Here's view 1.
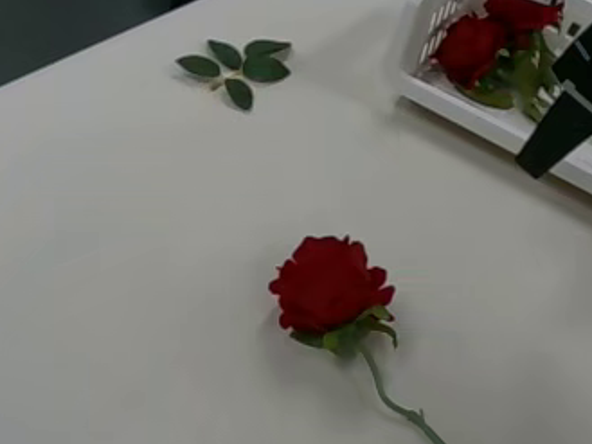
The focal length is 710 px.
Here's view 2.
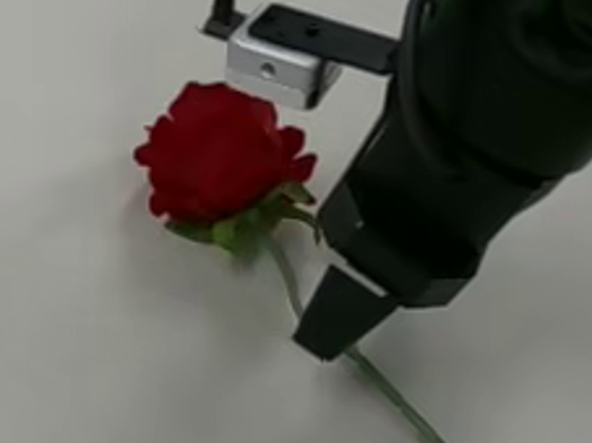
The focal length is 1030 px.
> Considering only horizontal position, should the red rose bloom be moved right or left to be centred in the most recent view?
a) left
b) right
b) right
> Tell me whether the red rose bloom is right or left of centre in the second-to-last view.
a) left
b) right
b) right
